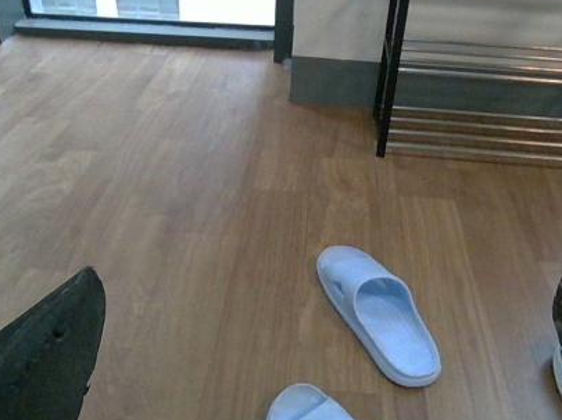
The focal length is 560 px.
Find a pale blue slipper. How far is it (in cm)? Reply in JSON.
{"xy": [368, 295], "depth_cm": 74.5}
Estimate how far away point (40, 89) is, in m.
1.370
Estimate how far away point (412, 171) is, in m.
1.035
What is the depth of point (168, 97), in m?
1.321
